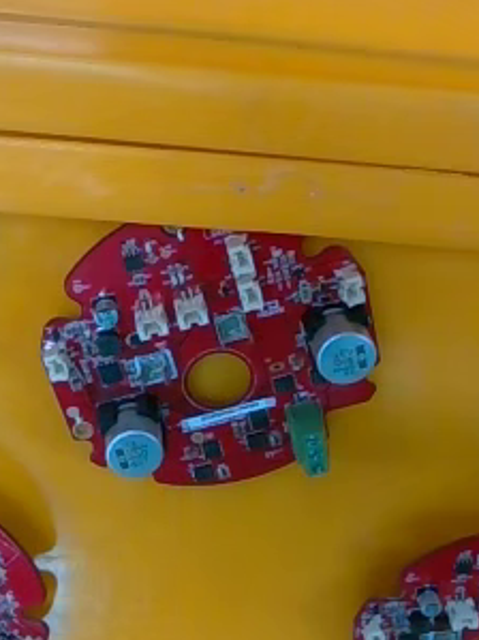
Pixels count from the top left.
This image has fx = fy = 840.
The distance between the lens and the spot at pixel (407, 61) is 9 in.
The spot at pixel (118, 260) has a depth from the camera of 9 in.
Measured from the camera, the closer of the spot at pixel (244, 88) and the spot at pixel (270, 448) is the spot at pixel (244, 88).
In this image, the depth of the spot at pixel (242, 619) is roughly 11 in.
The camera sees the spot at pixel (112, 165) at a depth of 6 in.
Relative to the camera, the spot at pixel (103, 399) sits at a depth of 9 in.
